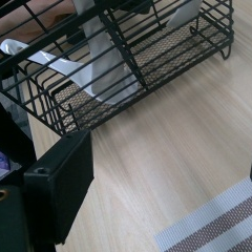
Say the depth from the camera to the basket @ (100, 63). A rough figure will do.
about 7 inches
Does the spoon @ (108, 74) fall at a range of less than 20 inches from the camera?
yes
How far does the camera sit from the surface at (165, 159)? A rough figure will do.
about 9 inches
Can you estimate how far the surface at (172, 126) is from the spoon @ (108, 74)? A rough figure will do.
about 3 inches
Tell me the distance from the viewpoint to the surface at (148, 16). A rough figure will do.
about 13 inches
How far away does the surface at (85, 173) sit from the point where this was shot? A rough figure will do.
about 4 inches
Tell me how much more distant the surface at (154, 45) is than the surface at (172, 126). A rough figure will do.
about 3 inches
